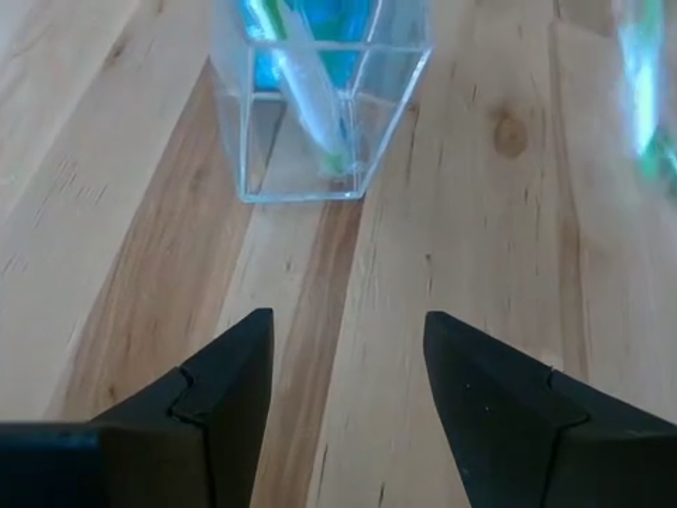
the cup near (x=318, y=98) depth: 16.6 cm
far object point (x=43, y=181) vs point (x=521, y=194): Point (x=521, y=194)
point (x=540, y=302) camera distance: 19.4 cm
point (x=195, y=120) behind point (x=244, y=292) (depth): 3.1 cm
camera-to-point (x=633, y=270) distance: 21.1 cm
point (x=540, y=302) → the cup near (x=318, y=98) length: 12.2 cm
